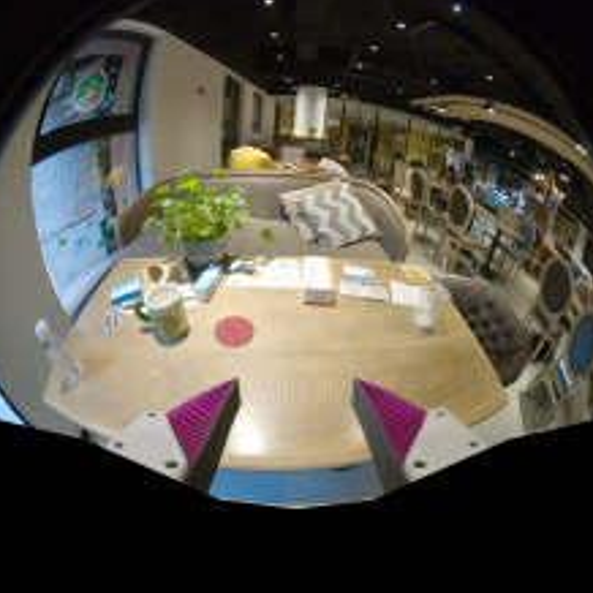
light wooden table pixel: 292,384
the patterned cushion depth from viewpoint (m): 1.33
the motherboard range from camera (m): Motherboard not visible.
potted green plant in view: True.
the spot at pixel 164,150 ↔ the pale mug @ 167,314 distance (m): 1.97
